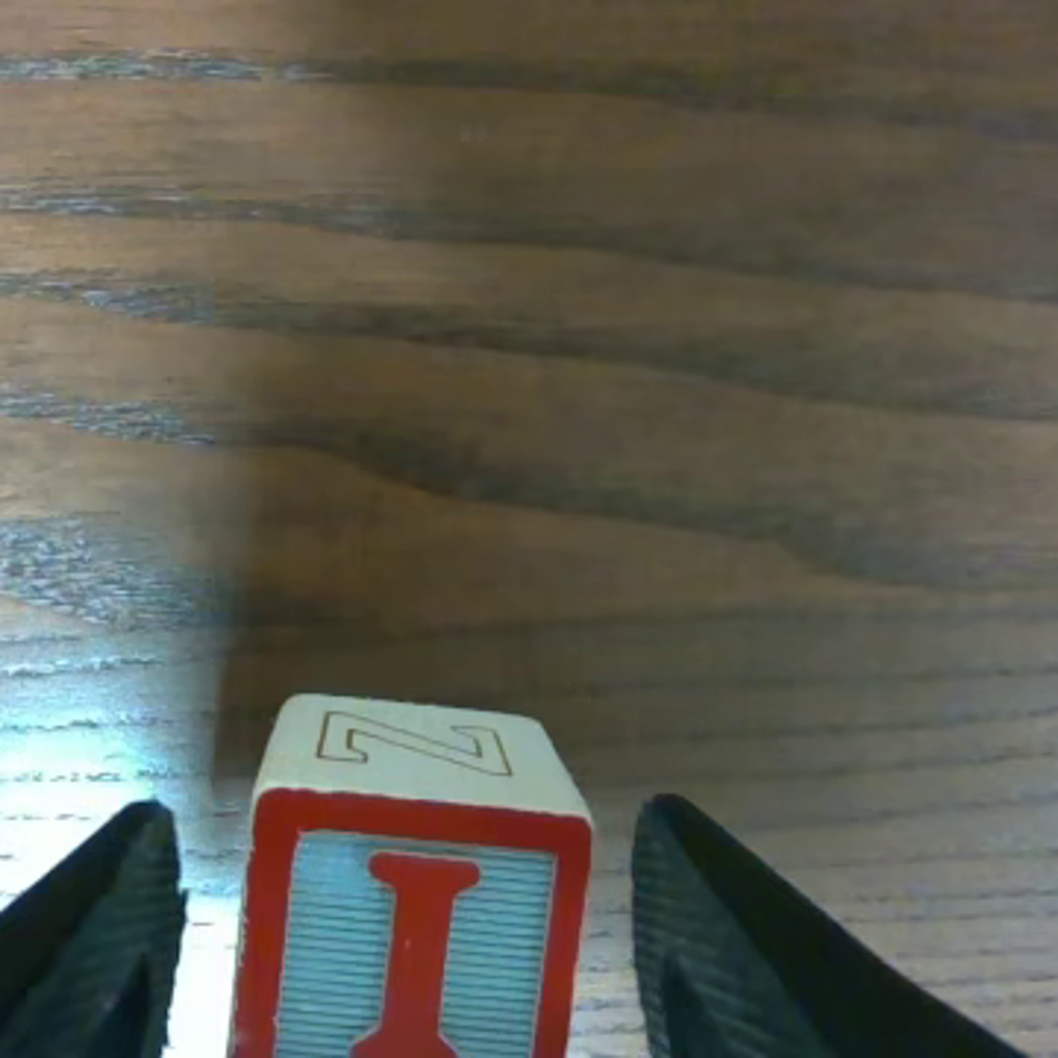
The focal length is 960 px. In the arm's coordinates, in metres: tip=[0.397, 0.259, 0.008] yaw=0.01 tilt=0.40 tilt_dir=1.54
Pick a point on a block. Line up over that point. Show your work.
Block: pixel (412, 921)
Going straight down, the gripper lands at: (392, 875)
Gap right in the image ≈ 0.001 m
Gap up in the image ≈ 0.001 m
Image right, in the arm's axes = (cos(yaw), sin(yaw)) = (cos(0.01), sin(0.01)) = (1.000, 0.010)
Image up, in the arm's axes = (-sin(yaw), cos(yaw)) = (-0.010, 1.000)
Move = gap right × image right + gap up × image up = 0.001 × (1.000, 0.010) + 0.001 × (-0.010, 1.000) = (0.001, 0.001) m
Goal = tip + move = (0.397, 0.259) + (0.001, 0.001) = (0.398, 0.260) m
Length of the move = √(0.001² + 0.001²) = 0.001 m
Lined up already (within 0.02 m)? 0.001 < 0.02, so yes
